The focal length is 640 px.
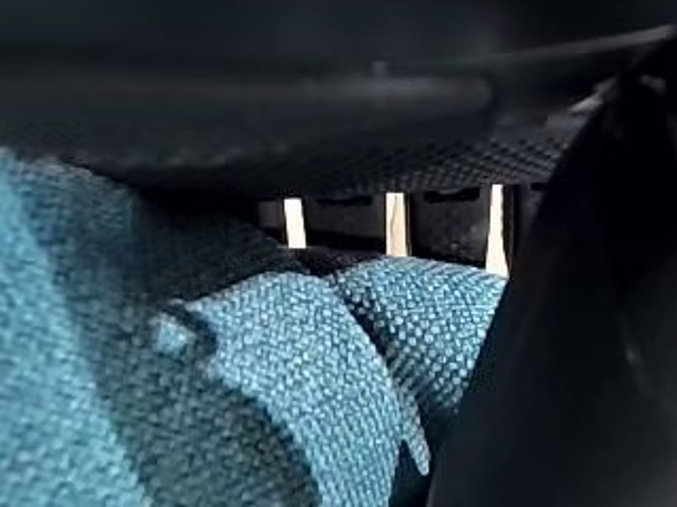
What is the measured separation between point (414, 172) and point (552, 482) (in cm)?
4.3

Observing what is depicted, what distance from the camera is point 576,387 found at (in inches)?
2.64

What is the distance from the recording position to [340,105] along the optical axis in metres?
0.071

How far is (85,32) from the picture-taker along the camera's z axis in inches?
2.70

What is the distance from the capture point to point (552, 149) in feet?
0.286

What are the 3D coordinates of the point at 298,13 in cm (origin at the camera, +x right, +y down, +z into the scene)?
(-0.4, -2.3, 6.3)

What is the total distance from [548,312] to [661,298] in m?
0.013

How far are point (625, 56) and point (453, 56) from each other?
0.017 metres

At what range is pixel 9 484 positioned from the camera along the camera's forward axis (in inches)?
2.97

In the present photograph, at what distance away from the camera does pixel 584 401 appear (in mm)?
66

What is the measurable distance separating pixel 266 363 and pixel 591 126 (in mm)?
47

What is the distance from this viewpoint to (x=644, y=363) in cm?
6.0

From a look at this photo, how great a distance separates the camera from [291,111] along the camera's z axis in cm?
7.3

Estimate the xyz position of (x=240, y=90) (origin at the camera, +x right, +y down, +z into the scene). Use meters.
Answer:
(-0.011, -0.018, 0.073)

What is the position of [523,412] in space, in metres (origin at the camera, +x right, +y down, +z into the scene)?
(0.022, 0.019, 0.073)

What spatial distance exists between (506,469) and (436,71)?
1.88 inches

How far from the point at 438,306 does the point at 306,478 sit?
36mm

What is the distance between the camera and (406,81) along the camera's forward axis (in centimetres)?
6.6
